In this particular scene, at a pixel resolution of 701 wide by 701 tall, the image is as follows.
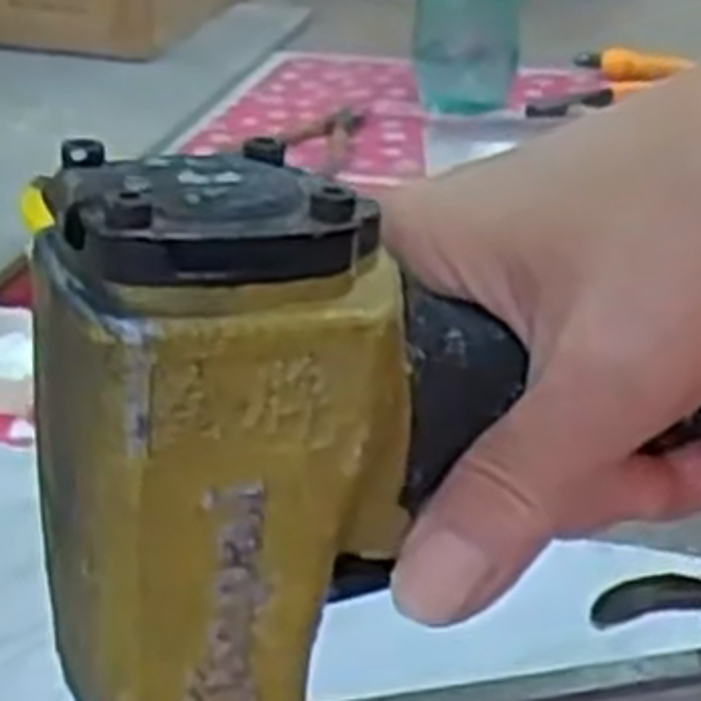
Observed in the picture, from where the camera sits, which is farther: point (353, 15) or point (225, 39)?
point (353, 15)

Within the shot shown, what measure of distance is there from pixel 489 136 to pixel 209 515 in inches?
28.33

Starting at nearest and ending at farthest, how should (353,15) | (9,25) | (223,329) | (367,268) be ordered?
(223,329) → (367,268) → (9,25) → (353,15)

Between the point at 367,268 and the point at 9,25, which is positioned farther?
the point at 9,25

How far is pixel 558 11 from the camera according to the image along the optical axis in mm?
1398

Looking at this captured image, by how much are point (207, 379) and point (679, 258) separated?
0.088 metres

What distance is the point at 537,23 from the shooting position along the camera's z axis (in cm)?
139.3

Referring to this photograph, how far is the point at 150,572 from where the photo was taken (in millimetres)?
251

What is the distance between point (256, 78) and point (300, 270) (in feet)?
3.097

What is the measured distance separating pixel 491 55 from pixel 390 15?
376 mm

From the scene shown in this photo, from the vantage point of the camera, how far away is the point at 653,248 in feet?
0.867

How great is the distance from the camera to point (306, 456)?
253 millimetres

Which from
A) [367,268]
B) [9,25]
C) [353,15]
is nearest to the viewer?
[367,268]

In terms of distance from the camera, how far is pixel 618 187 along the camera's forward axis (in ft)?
0.888

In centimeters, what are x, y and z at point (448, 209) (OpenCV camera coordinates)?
(2.0, -2.8, 28.9)

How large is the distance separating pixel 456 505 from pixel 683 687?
0.101 m

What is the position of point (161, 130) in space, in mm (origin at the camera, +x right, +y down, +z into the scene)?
(-140, -163, 1056)

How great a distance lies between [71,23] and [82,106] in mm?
157

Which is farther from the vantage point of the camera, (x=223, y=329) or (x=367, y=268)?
(x=367, y=268)

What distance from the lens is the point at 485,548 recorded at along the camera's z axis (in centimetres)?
27.4

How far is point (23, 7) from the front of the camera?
3.818ft

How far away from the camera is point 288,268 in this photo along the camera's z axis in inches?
9.61

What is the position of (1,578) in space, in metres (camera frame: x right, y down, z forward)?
(-0.128, 0.083, 0.529)
